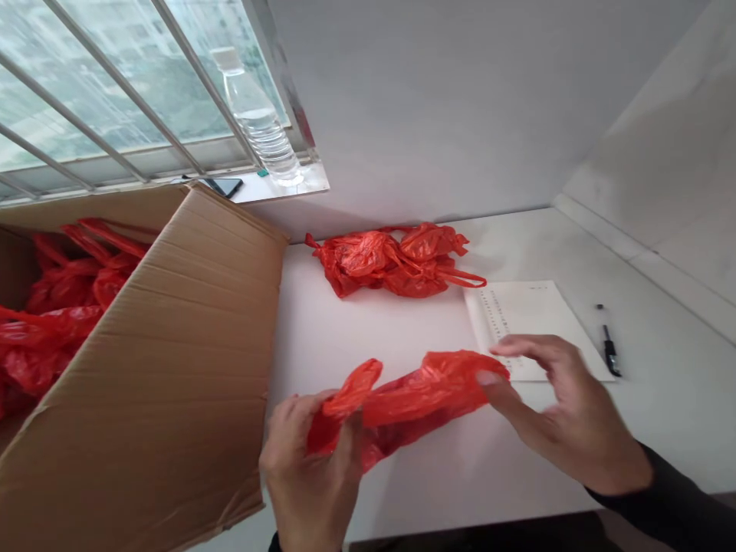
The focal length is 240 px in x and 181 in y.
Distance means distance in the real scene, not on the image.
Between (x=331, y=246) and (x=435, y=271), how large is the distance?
225 millimetres

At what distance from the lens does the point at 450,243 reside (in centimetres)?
45.5

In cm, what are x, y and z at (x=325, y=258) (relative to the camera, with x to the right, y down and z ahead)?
(-8.1, -4.4, 45.8)

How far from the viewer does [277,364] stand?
40.7 cm

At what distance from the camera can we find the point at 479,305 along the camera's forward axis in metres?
0.424

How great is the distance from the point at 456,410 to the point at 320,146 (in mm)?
557

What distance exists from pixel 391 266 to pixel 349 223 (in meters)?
0.199

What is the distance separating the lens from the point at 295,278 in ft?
1.740

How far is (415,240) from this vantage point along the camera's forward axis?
444mm

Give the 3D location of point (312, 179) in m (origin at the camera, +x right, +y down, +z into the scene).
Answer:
(-0.114, -0.263, 0.494)

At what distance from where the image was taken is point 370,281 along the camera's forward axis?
0.473 meters

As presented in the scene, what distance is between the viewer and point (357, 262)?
435mm

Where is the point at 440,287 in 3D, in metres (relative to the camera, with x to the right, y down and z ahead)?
(0.132, 0.027, 0.440)

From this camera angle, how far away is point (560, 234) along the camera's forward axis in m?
0.546

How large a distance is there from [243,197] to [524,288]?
22.74 inches

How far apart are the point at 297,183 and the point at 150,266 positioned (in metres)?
0.337

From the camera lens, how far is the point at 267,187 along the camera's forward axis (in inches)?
19.13

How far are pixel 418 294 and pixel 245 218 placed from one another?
1.178 ft
